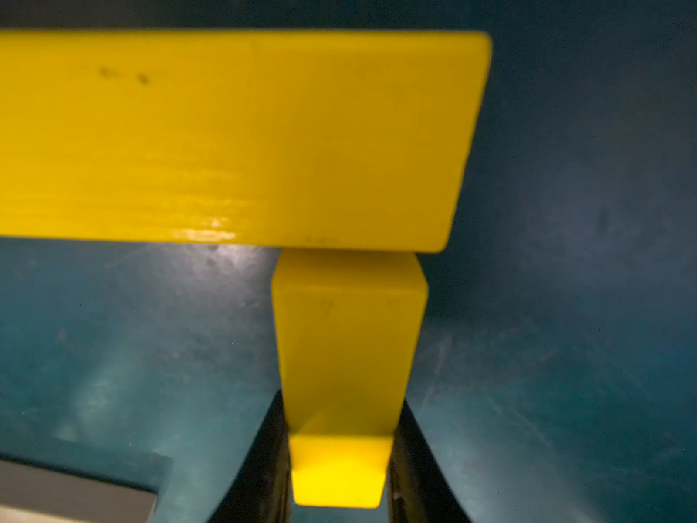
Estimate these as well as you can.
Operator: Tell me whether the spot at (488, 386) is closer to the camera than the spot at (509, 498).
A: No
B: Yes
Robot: B
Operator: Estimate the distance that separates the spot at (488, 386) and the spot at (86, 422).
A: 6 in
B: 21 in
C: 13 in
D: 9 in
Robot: A
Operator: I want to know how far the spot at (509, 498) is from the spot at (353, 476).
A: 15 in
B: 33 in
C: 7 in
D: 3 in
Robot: D
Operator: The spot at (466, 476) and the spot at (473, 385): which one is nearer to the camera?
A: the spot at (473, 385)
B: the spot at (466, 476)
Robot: A
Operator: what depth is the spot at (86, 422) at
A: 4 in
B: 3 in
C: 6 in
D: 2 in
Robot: A
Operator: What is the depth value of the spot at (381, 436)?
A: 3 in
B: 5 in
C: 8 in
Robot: A
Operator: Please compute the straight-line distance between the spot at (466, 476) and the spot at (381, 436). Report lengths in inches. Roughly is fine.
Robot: 3 in
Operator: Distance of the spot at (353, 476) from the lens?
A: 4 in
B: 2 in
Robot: A
